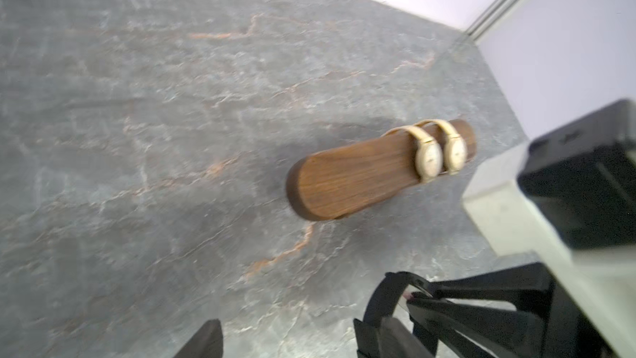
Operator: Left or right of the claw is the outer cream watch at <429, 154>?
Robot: right
